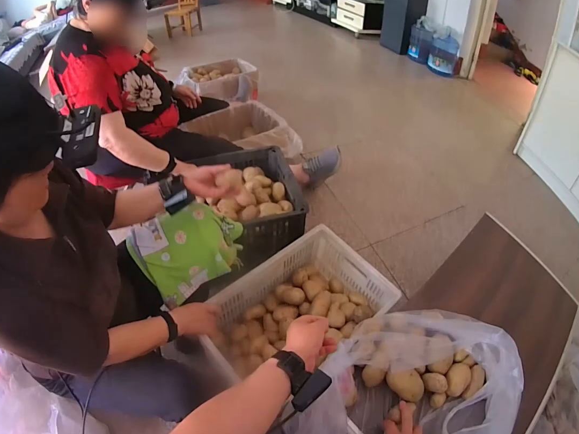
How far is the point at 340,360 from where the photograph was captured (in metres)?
0.665

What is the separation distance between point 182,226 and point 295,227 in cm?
38.1

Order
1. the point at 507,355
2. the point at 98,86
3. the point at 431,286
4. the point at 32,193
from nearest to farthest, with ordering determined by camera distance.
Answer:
the point at 32,193
the point at 507,355
the point at 98,86
the point at 431,286

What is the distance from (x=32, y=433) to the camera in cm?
53.3

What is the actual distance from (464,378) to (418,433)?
18.9 cm

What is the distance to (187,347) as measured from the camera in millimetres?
953

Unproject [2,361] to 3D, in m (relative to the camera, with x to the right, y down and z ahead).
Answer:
(-0.773, 0.383, 0.578)

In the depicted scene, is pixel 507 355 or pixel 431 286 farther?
pixel 431 286

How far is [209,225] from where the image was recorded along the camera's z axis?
784 mm

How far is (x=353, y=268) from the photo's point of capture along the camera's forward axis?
94.7cm

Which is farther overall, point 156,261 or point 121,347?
point 156,261

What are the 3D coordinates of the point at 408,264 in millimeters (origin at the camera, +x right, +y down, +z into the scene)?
(489, 183, 1282)

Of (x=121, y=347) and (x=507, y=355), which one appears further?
(x=507, y=355)

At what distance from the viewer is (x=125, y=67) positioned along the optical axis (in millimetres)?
861

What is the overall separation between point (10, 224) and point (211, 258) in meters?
0.496

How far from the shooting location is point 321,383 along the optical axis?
0.470 meters

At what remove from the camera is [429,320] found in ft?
2.439

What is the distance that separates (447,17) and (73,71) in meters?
3.319

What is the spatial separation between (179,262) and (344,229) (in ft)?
2.510

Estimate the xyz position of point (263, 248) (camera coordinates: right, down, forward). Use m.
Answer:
(-0.079, 0.098, 1.015)

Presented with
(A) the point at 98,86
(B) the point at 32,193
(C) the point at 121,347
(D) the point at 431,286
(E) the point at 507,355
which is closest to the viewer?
(B) the point at 32,193

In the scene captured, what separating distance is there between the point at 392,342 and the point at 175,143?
100.6cm

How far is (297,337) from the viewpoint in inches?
20.85
